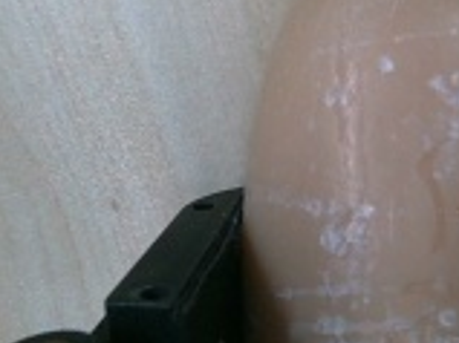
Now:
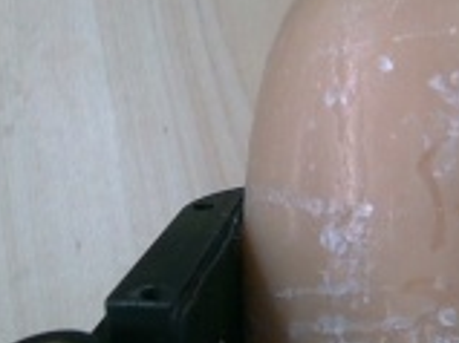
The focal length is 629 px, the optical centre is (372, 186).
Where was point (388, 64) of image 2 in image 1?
moved
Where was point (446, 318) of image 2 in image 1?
moved
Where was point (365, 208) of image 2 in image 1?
moved
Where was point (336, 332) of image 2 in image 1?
moved
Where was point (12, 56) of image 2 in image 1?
out of view
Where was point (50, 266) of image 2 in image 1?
out of view
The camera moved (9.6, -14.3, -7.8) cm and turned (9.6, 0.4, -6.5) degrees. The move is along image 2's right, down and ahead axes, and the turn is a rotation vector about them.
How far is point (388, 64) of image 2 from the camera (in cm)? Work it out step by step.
In image 1: it moved, so can't triangulate
Depth by eye ≈ 7.0 cm
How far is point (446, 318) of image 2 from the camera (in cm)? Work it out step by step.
In image 1: it moved, so can't triangulate
Depth by eye ≈ 7.0 cm
